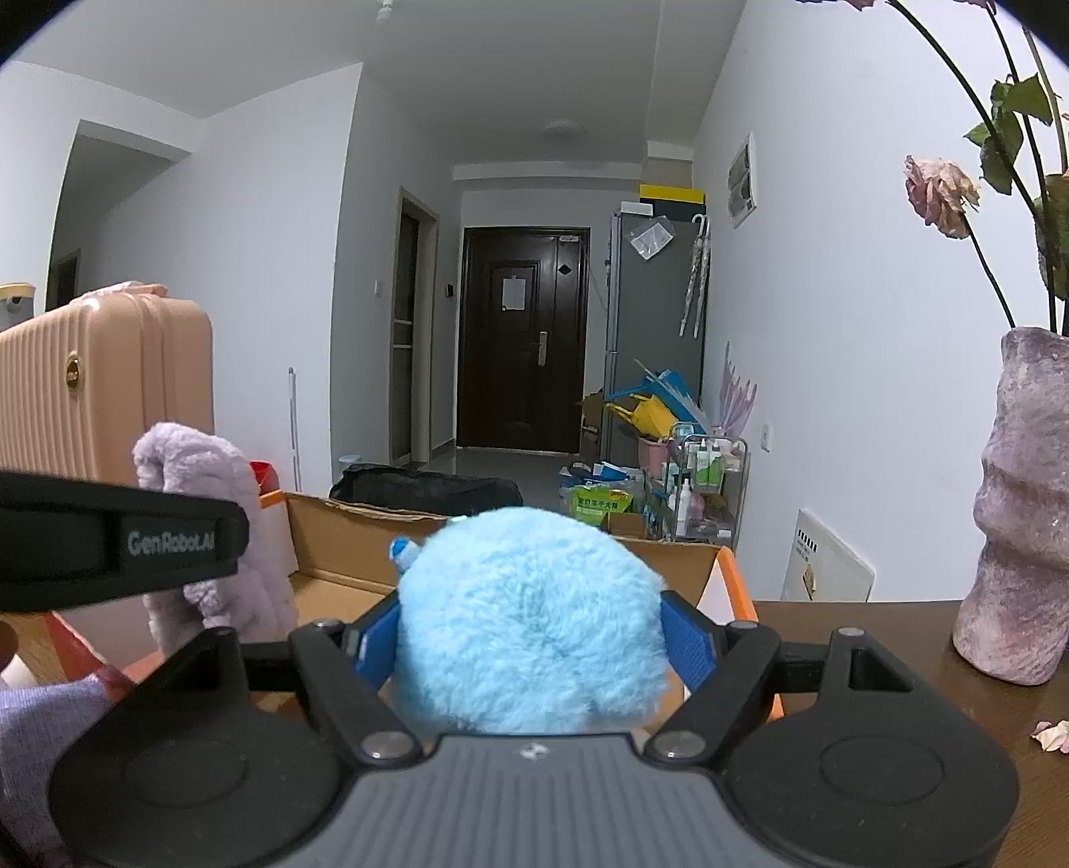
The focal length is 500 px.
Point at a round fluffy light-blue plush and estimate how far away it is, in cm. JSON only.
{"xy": [532, 619], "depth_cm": 12.0}
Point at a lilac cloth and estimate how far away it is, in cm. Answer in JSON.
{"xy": [176, 459], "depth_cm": 14.3}
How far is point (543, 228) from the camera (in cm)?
419.8
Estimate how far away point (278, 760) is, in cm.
4.8
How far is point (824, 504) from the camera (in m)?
1.070
